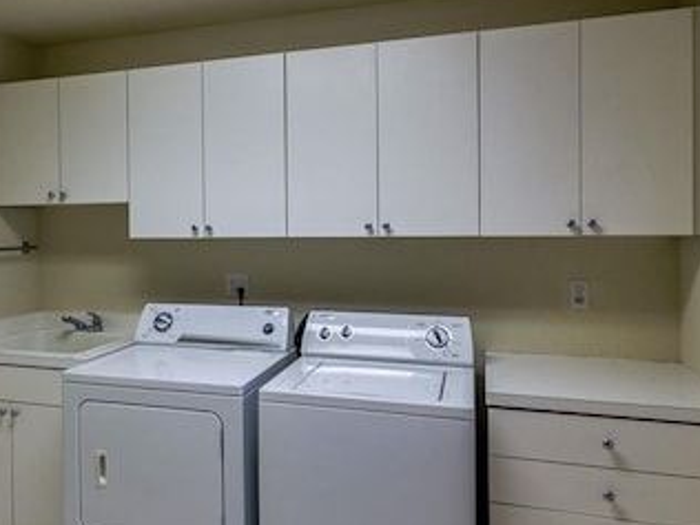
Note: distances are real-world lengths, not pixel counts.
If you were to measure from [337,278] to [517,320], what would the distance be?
776 mm

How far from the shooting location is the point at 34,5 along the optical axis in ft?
8.06

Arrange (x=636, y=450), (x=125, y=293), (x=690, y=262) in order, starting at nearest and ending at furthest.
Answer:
1. (x=636, y=450)
2. (x=690, y=262)
3. (x=125, y=293)

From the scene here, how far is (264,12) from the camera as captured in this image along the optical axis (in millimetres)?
2706

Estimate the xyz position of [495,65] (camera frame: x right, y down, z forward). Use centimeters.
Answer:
(52, -73, 229)

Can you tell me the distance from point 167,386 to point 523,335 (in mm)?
1474

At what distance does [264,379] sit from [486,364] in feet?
2.90

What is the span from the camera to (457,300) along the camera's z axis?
2700 millimetres

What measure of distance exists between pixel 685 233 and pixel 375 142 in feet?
3.61

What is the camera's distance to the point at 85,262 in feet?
10.2

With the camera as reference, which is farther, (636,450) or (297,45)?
(297,45)

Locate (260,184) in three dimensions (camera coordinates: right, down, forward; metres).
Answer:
(-0.39, -0.33, 2.52)

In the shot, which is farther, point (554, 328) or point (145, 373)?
point (554, 328)

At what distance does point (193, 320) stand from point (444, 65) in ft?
4.94

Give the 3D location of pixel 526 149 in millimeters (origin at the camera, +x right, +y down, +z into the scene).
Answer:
(624, -418, 2300)

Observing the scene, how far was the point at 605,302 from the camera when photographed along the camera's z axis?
2.61 metres

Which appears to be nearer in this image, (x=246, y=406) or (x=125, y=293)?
(x=246, y=406)

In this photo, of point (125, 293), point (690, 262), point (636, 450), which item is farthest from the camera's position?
point (125, 293)

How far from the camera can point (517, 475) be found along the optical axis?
6.88 feet

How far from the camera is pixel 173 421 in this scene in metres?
2.09

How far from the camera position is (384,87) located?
2.37 m

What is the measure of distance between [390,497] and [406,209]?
1.04 meters

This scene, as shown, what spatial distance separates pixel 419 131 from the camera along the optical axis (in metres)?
2.36
